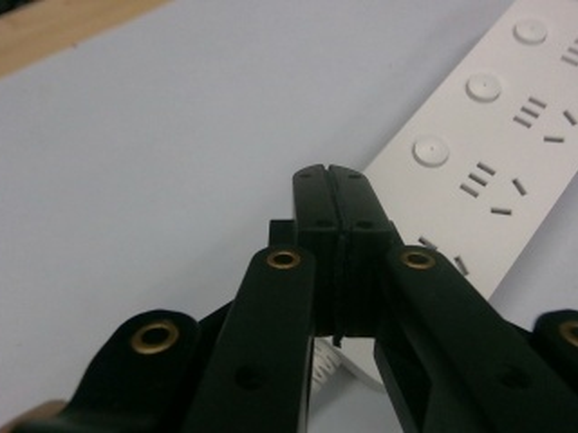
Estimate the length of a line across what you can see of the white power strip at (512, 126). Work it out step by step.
Real size ≈ 6.9 cm
Endpoints: (445, 80), (576, 171)
Size in the image = √((576 − 445)² + (171 − 80)²) = 160 px
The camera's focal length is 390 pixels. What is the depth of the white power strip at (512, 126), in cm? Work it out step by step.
Distance from the camera = focal length × real size / size in the image = 390 × 6.9 / 160 = 16.8 cm
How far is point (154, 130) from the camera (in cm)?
23.3
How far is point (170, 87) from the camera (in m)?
0.247
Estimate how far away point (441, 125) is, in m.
0.177
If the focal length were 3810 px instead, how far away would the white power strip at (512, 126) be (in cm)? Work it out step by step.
Distance from the camera = focal length × real size / size in the image = 3810 × 6.9 / 160 = 164.3 cm
